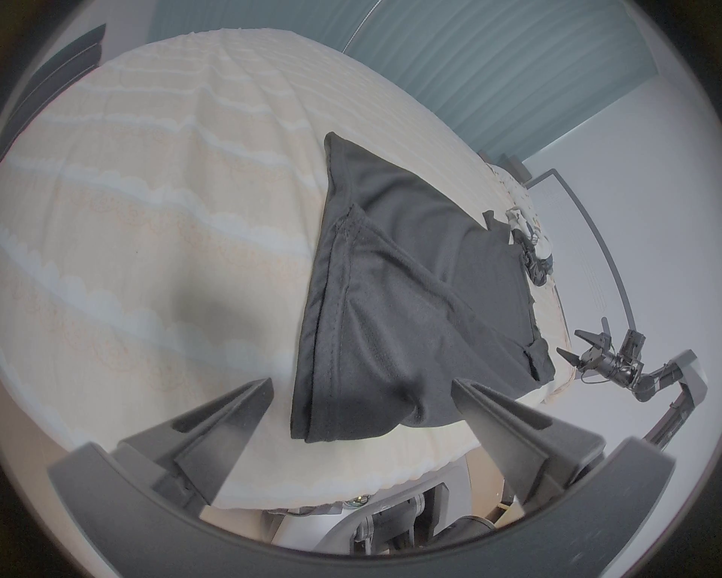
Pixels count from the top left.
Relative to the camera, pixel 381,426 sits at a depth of 114 millimetres.
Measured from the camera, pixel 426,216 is 228 millimetres away.
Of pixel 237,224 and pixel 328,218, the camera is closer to pixel 237,224.
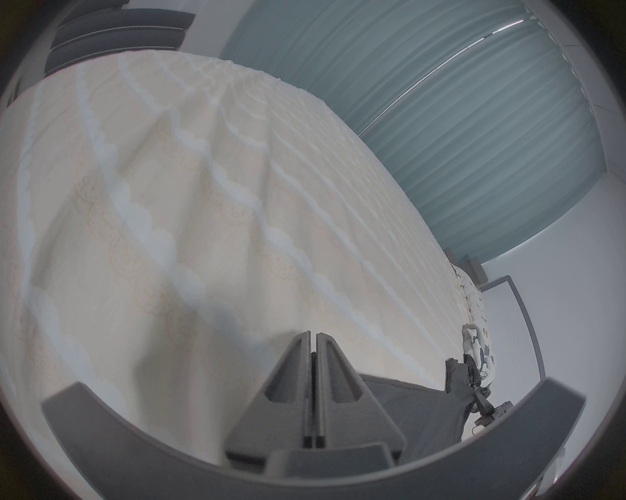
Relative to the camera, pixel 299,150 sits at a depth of 243 millimetres.
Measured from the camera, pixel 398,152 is 1060 millimetres away.
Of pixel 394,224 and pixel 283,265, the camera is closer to pixel 283,265.
